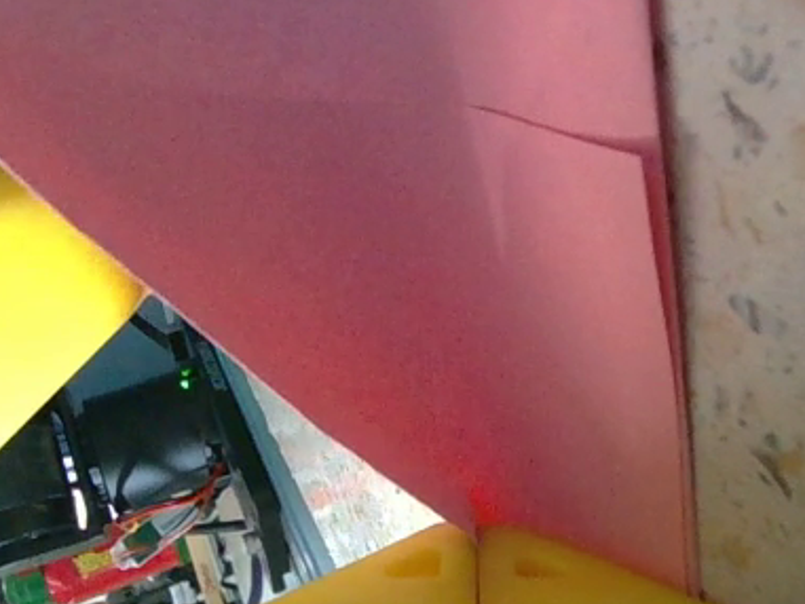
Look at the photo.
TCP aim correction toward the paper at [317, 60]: 1.5 centimetres to the left and 5.6 centimetres up
